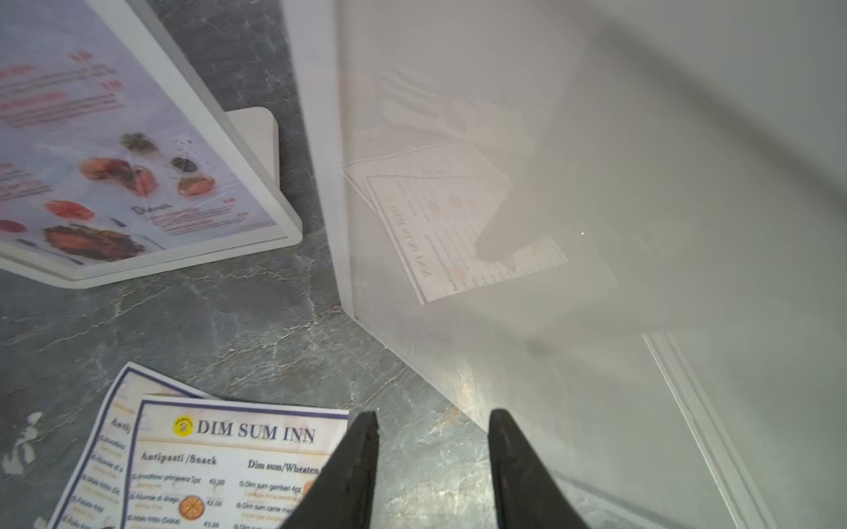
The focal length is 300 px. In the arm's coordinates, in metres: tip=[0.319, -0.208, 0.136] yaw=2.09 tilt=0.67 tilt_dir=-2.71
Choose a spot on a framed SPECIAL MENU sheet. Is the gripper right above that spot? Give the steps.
Framed SPECIAL MENU sheet: at (139, 188)
Spot straight below the gripper: (415, 370)
Gap right in the image ≈ -0.144 m
Gap up in the image ≈ 0.095 m
Image right, in the arm's axes = (cos(yaw), sin(yaw)) = (cos(2.09), sin(2.09)) = (-0.496, 0.868)
Image up, in the arm's axes = (-sin(yaw), cos(yaw)) = (-0.868, -0.496)
Move = gap right × image right + gap up × image up = -0.144 × (-0.496, 0.868) + 0.095 × (-0.868, -0.496) = (-0.011, -0.172) m
Goal = tip + move = (0.319, -0.208) + (-0.011, -0.172) = (0.308, -0.380) m
Length of the move = √((-0.011)² + (-0.172)²) = 0.172 m
Lined up (within 0.02 m)? 0.172 ≥ 0.02, so no
